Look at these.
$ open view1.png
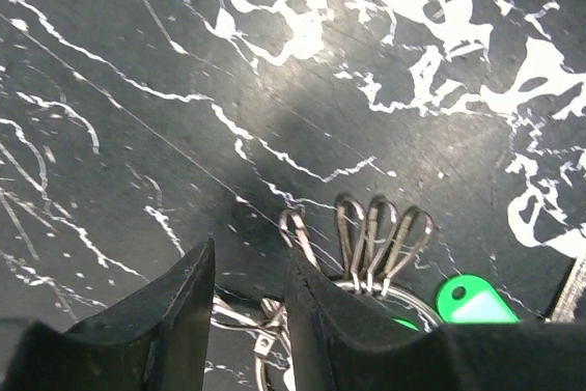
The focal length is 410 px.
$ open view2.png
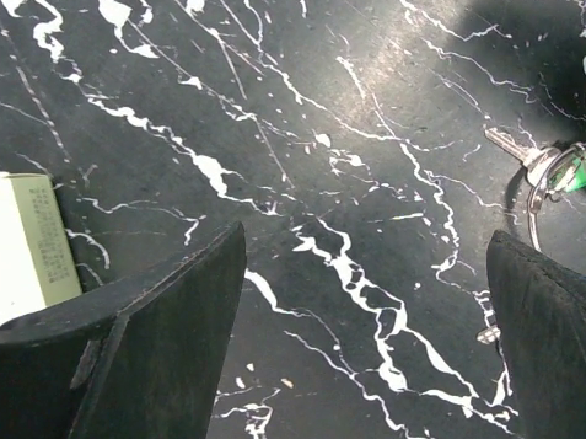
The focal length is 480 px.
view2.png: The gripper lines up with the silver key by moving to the right.
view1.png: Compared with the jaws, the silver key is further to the right in the image.
